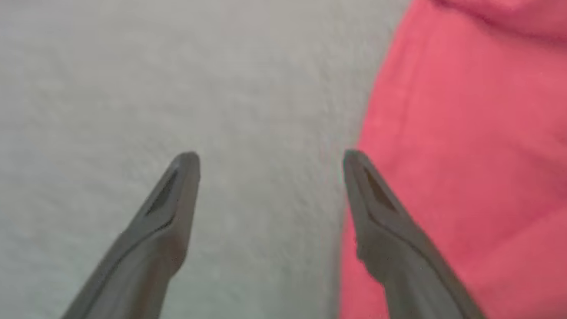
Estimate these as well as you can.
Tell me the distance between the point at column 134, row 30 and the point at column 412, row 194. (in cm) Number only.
15.5
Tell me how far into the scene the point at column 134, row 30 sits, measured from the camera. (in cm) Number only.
18.6
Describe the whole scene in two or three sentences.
A piece of pinkish-red fabric lies on the right side of a plain grey surface. Two dark gripper fingers reach in from the bottom of the view, with the right one over the edge of the fabric. The picture is rather blurry.
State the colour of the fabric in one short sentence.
The fabric is pinkish red.
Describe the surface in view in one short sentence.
It is a plain, greyish surface with faint mottling.
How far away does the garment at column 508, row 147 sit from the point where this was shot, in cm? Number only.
16.4
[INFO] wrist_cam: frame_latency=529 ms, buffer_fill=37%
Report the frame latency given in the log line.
529 ms
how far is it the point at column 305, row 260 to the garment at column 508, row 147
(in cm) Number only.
10.1
